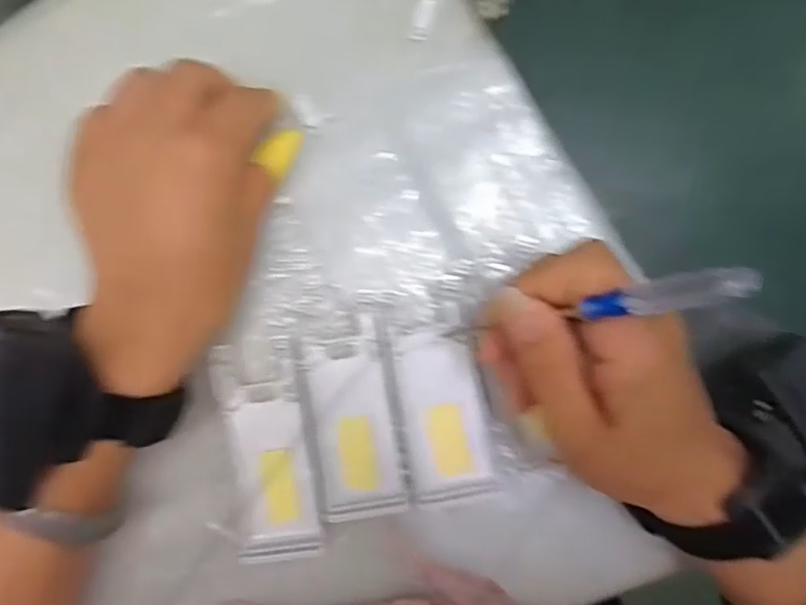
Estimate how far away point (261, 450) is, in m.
0.331
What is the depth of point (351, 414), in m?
0.329
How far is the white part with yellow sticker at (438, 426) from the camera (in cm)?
33.2
